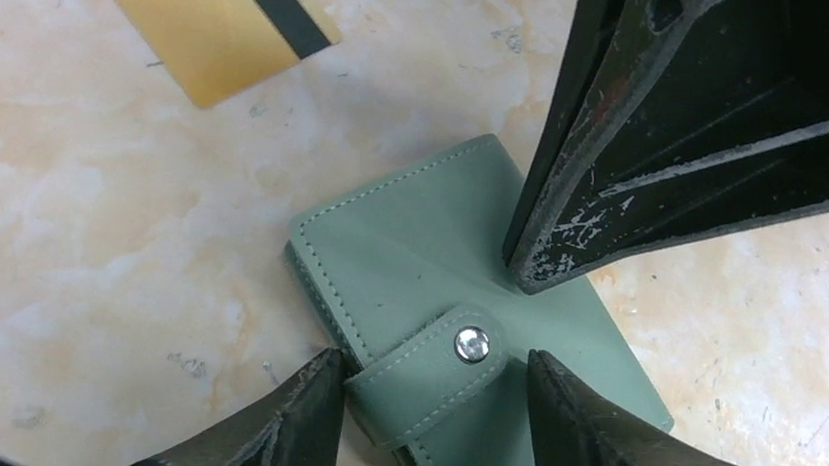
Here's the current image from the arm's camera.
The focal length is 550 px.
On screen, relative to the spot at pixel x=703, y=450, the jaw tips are higher.
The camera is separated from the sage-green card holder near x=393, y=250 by 5.8 inches.
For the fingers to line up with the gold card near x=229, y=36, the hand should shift 2.6 inches left.
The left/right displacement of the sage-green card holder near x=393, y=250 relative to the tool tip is 0.4 inches left.
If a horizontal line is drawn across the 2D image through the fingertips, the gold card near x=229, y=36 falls above it.
